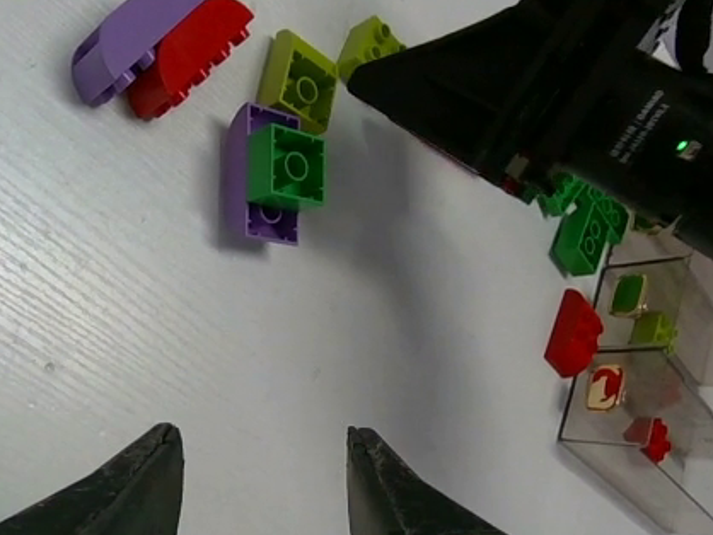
**Question:** Quick check: is the hand left or right of the red lego @ (203, 40) in the frame?
**Answer:** right

**Question:** Is it more than 10 in in a straight line from the gripper's fingertips to the square green brick @ (287, 159)?
**Answer:** nope

**Question:** Measured from the square green brick @ (287, 159), is the red lego @ (203, 40) up or down in the camera frame?
**Answer:** up

**Question:** Does the yellow-green lego @ (297, 82) fall outside a 4 in radius around the gripper's fingertips?
**Answer:** yep

